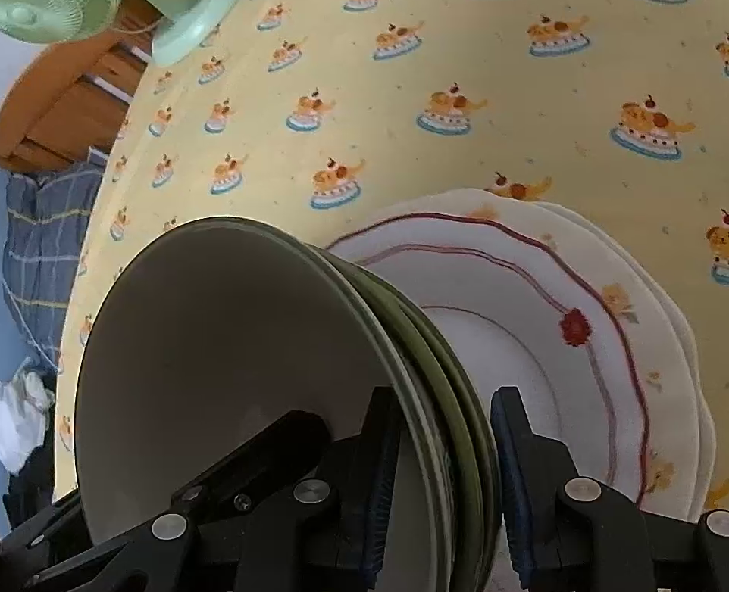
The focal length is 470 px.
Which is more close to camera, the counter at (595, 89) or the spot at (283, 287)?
spot at (283, 287)
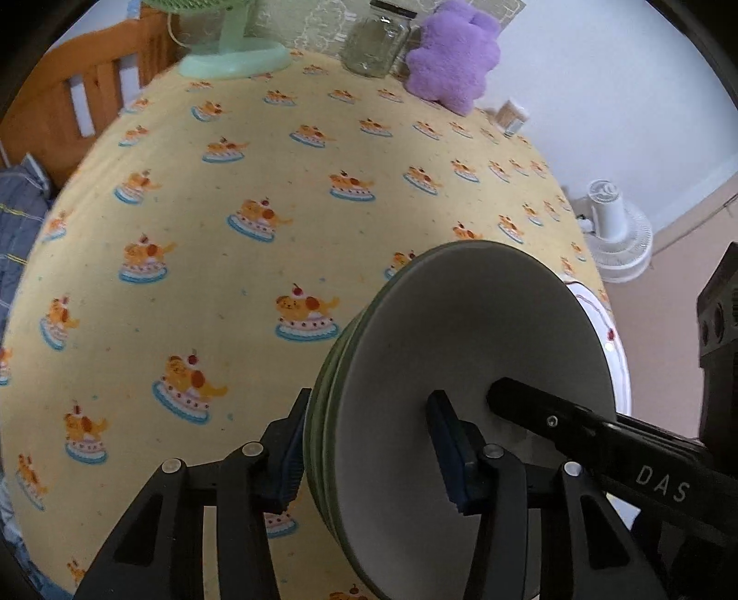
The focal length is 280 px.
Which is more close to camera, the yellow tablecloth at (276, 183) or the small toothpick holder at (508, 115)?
yellow tablecloth
